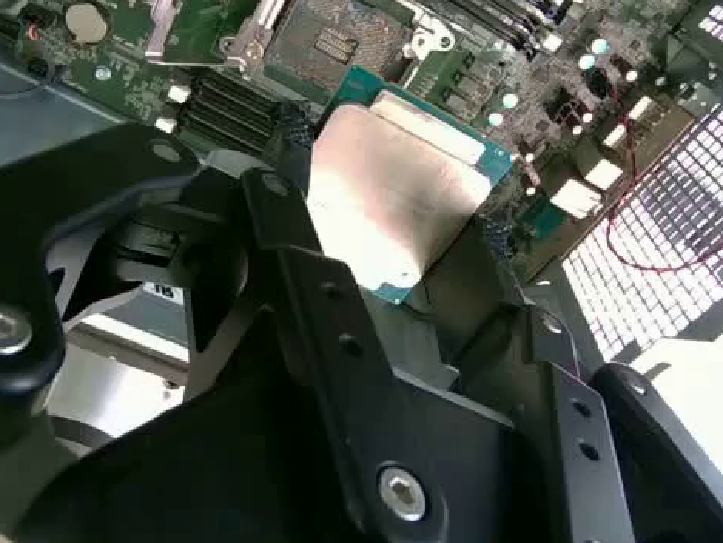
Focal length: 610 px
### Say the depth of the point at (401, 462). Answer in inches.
2.6 inches.

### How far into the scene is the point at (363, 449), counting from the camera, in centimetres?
6.5 centimetres.

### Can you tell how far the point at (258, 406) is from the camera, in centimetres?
7.3 centimetres.

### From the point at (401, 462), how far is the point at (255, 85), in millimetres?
279 millimetres.

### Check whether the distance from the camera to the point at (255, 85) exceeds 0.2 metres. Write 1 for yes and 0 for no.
1

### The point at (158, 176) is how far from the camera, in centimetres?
9.6 centimetres.

